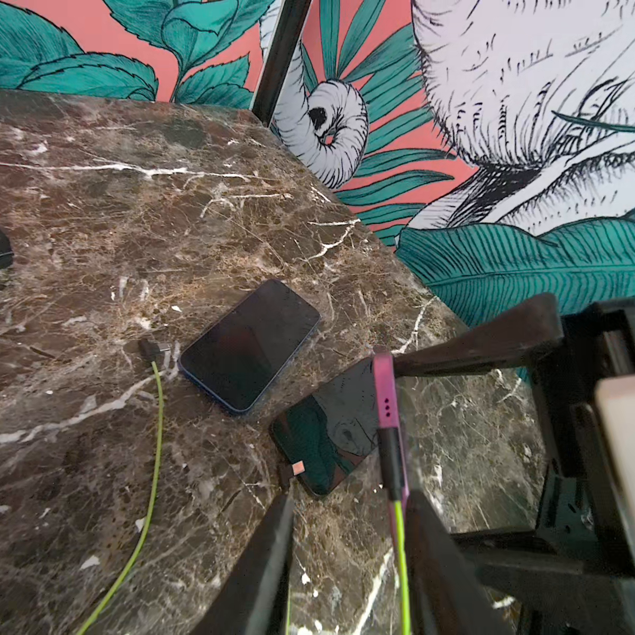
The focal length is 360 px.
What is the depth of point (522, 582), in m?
0.126
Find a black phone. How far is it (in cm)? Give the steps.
Location: (241, 353)
Edges: (221, 318), (282, 368)
Apparent size = √((282 - 221)² + (368 - 318)²) = 79 px
Actual size ≈ 7.1 cm
Distance from the camera = focal length · actual size / apparent size = 360 · 7.1 / 79 = 32.4 cm
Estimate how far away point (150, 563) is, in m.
0.209
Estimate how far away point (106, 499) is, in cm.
21.7
